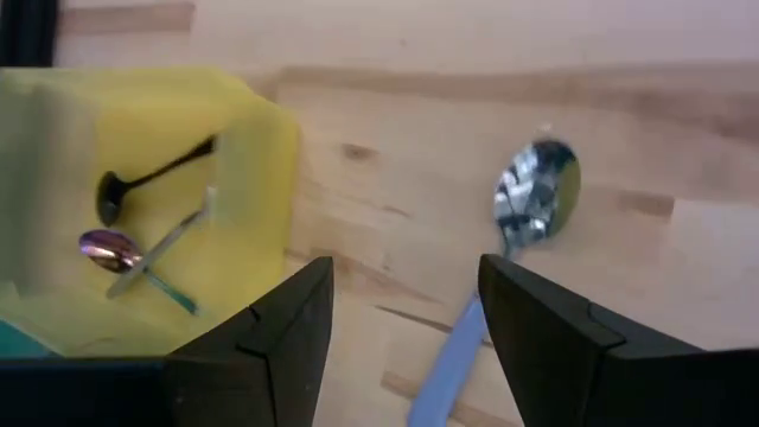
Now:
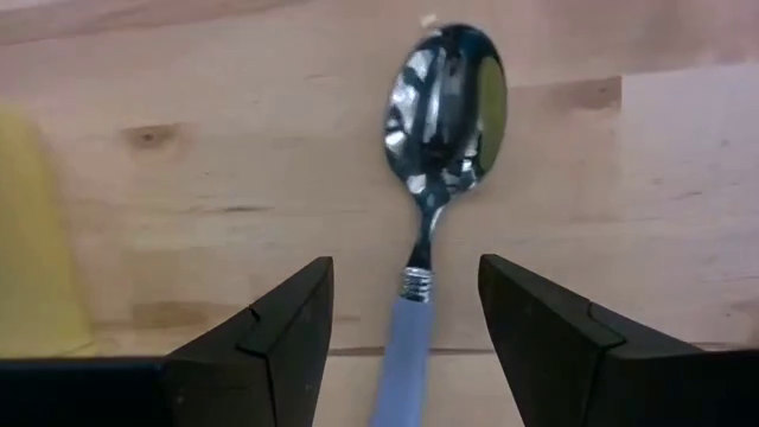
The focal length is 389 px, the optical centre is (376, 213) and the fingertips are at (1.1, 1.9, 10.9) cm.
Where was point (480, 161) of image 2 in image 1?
[551, 226]
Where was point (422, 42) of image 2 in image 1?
[535, 142]
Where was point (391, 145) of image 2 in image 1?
[498, 201]
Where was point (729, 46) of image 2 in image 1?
out of view
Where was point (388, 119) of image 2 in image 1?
[499, 185]
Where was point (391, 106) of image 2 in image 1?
[502, 178]
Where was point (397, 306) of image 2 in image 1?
[470, 301]
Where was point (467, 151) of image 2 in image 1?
[543, 217]
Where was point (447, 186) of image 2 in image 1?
[523, 235]
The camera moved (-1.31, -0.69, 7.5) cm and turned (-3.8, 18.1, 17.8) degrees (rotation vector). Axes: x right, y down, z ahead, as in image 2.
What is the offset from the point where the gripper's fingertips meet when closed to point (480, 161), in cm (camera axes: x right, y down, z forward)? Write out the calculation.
Same point in image 1: (551, 226)
Lens distortion: small
Without the rotation = (551, 226) rotated by (3.8, -18.1, -17.8) degrees = (412, 169)
Shift in x = 412 - 480 = -68 px
Pixels from centre = 412 - 376 = 36 px
Depth = (focal length * move right - pixels from centre * move ahead) / shift = (389 * (-1.31) - 36 * 7.5) / (-68) = (-509.59 - 270) / (-68) = -779.59 / (-68) = 11.5 cm
Right of the camera = (x - centre x) * depth / focal length = (480 - 376) * 11.5 / 389 = 3.1 cm
Down from the camera = (y - centre y) * depth / focal length = (161 - 213) * 11.5 / 389 = -1.5 cm
From the fingertips = (right, down, depth) - fingertips = (3.1, -1.5, 11.5) - (1.1, 1.9, 10.9) = (2.0, -3.4, 0.6) cm
Would the fingertips close on that exact spot? no
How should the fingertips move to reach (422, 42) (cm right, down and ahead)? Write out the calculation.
Same point in image 1: (535, 142)
Lens distortion: small
Without the rotation = (535, 142) rotated by (3.8, -18.1, -17.8) degrees = (376, 96)
Shift in y = 96 - 42 = 54 px
Pixels from centre = 96 - 213 = -117 px
Depth = (focal length * move down - pixels from centre * move ahead) / shift = (389 * (-0.69) - (-117) * 7.5) / 54 = (-268.41 - (-877.5)) / 54 = 609.09 / 54 = 11.3 cm
Right of the camera = (x - centre x) * depth / focal length = (422 - 376) * 11.3 / 389 = 1.3 cm
Down from the camera = (y - centre y) * depth / focal length = (42 - 213) * 11.3 / 389 = -5.0 cm
From the fingertips = (right, down, depth) - fingertips = (1.3, -5.0, 11.3) - (1.1, 1.9, 10.9) = (0.2, -6.9, 0.4) cm
Would the fingertips close on that exact spot? no
